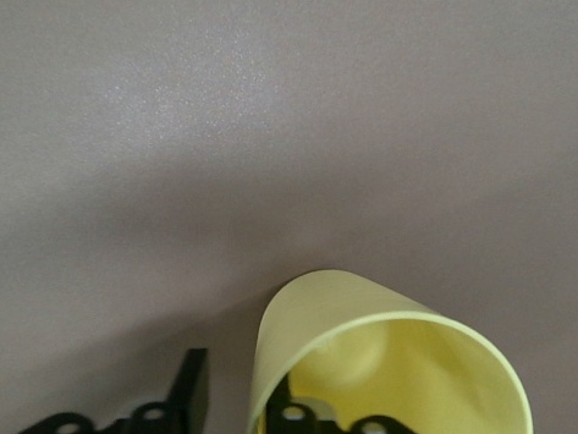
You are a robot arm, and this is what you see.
d(the cup at (361, 316), the spot at pixel (60, 22)) (cm) = 15.5
the spot at pixel (330, 331) distance to camera (cm) = 12.5
Distance (the spot at pixel (221, 421), the spot at pixel (502, 94)) (cm) = 18.9
